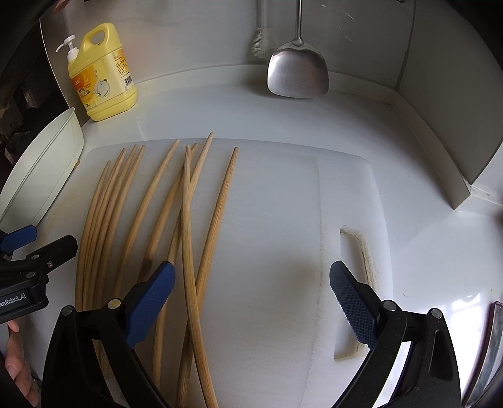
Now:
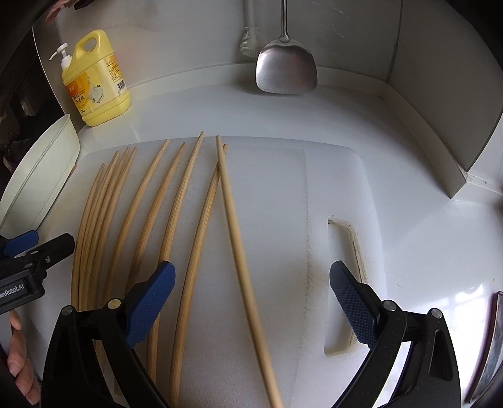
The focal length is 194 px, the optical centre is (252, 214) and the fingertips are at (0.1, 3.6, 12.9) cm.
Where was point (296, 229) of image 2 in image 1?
[308, 235]
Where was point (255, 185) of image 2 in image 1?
[267, 190]
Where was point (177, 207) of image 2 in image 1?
[187, 209]
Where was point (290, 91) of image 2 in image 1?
[302, 95]
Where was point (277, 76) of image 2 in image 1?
[289, 80]
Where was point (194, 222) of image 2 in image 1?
[205, 225]
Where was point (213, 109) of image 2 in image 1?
[223, 110]
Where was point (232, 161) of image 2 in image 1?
[243, 164]
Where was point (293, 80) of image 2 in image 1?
[305, 84]
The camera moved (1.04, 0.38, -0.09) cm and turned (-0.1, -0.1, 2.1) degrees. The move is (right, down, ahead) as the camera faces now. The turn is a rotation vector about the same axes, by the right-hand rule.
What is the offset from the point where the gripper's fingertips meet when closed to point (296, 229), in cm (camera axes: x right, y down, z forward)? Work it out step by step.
In image 1: (308, 235)
Lens distortion: too large to triangulate
Estimated depth ≈ 13.4 cm
Right of the camera = (x - centre x) × depth / focal length = (296 - 252) × 13.4 / 194 = 3.0 cm
Down from the camera = (y - centre y) × depth / focal length = (229 - 214) × 13.4 / 194 = 1.0 cm
Offset = (right, down, depth) - fingertips = (3.0, 1.0, 13.4) - (0.1, 3.6, 12.9) = (2.9, -2.6, 0.5) cm
Is that point where the fingertips would close? no
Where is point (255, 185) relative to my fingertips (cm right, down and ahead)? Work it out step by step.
In image 1: (267, 190)
Lens distortion: too large to triangulate
Estimated depth ≈ 15.6 cm
Right of the camera = (x - centre x) × depth / focal length = (255 - 252) × 15.6 / 194 = 0.2 cm
Down from the camera = (y - centre y) × depth / focal length = (185 - 214) × 15.6 / 194 = -2.3 cm
Offset = (right, down, depth) - fingertips = (0.2, -2.3, 15.6) - (0.1, 3.6, 12.9) = (0.1, -5.9, 2.7) cm
Is that point where the fingertips would close? no
